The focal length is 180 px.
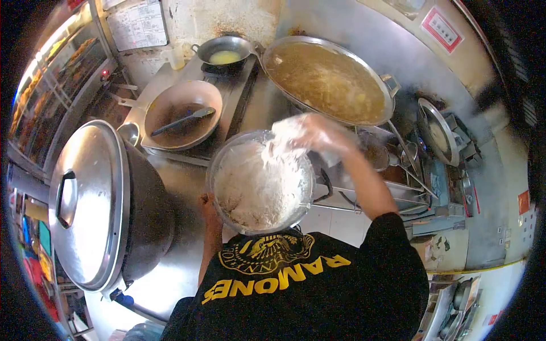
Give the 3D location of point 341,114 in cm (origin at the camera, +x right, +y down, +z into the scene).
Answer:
(22.1, -18.1, 53.7)

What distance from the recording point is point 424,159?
0.84 m

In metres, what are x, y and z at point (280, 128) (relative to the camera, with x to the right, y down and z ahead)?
(0.011, -0.088, 0.380)

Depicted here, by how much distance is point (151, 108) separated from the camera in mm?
507

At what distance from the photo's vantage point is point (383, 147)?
0.83 m

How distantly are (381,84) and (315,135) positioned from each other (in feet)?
2.05

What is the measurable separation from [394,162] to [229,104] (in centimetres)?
91.4

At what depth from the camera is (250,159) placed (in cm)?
69.6

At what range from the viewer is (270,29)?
71.3cm

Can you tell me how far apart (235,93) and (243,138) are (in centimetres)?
26.0

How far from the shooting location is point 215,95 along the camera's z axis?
59.3 cm

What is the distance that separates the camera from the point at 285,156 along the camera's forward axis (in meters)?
0.40

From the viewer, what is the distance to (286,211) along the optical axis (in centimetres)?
67.0

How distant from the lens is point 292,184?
71.0cm

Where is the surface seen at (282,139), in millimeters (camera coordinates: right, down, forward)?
(16, -64, 384)
